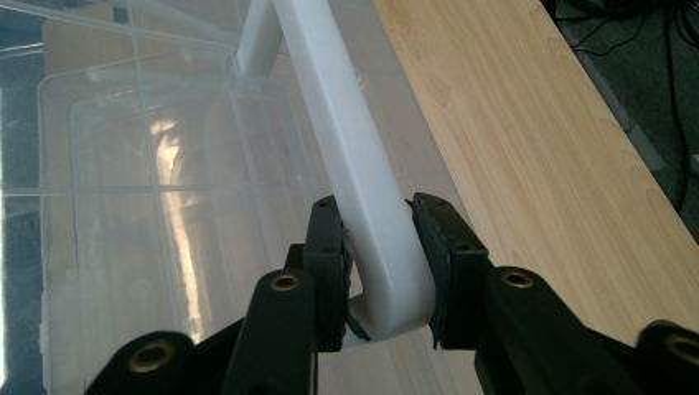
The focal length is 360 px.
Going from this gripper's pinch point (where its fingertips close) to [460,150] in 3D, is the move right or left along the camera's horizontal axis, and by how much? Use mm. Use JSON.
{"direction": "right", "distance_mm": 111}

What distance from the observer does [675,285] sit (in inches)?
13.49

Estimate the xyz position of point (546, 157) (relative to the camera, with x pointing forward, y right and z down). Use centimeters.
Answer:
(38.4, 21.4, -4.5)

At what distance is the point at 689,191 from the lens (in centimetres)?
109.6

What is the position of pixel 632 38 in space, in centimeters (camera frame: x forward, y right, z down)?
(130.3, 104.2, -58.9)

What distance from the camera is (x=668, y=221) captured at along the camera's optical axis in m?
0.36

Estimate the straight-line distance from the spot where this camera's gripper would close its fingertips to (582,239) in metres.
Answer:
0.33

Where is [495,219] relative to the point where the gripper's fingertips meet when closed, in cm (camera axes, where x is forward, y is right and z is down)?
(24.5, 13.8, 1.3)

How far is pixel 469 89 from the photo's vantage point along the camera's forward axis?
410 mm

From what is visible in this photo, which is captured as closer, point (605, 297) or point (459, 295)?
point (459, 295)

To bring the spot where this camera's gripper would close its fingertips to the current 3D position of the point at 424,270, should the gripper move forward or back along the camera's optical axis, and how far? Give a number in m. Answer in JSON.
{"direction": "back", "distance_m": 0.025}

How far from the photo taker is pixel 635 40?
1301 millimetres

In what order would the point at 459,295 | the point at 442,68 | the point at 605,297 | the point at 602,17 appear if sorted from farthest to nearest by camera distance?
the point at 602,17, the point at 442,68, the point at 605,297, the point at 459,295

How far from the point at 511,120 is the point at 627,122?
3.604ft

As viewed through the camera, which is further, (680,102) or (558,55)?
(680,102)

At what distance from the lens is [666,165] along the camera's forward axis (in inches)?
44.42

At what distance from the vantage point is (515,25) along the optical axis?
1.466ft

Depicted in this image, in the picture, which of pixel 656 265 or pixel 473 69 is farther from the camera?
pixel 473 69

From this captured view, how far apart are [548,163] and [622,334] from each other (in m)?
0.18

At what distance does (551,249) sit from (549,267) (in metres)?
0.02

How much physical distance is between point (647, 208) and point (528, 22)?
261mm

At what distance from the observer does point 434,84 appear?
411 mm

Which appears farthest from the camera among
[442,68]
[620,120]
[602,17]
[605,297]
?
[602,17]

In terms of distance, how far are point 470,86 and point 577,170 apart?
0.484 ft

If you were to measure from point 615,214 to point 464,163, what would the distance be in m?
0.16

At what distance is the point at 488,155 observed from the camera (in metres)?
0.38

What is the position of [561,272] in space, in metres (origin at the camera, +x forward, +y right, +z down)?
(0.342, 0.205, 0.071)
